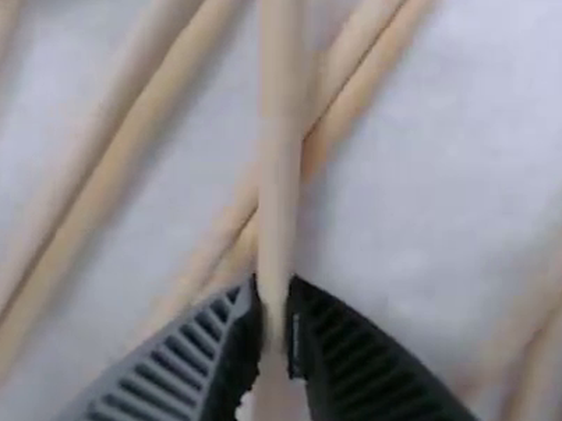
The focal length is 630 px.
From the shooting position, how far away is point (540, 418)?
137 mm

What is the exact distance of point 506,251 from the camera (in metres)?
0.125

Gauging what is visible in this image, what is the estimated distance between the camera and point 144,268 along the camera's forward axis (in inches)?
5.20

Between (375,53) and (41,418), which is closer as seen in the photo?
(375,53)

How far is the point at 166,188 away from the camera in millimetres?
125

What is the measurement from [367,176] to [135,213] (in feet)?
0.152

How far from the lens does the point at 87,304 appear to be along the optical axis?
0.447ft

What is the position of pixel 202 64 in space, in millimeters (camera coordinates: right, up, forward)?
(-14, 26, 114)

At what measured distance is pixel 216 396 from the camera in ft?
0.331

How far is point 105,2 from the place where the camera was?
0.360 ft

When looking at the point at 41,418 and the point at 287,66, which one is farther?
the point at 41,418

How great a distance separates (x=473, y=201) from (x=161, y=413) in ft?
0.222

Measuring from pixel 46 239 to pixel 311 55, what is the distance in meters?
0.066

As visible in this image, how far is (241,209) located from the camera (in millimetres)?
126

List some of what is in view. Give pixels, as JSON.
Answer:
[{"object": "single chopstick", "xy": [281, 60]}]

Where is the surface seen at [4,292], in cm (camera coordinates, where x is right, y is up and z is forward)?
(-5.7, -1.7, 13.4)

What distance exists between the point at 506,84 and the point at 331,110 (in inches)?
1.23
